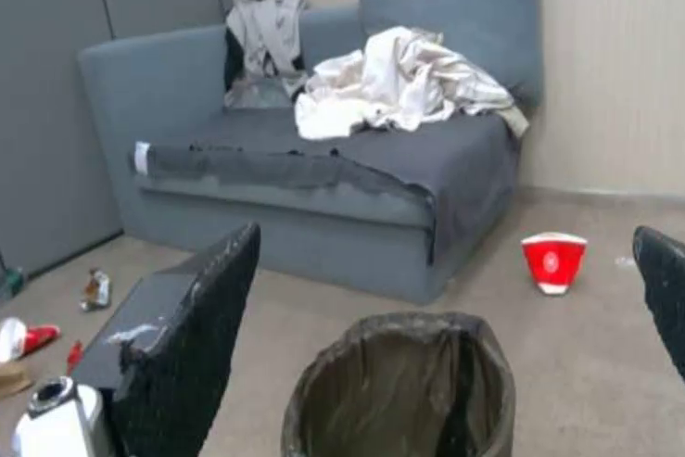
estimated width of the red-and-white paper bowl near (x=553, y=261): 0.132 metres
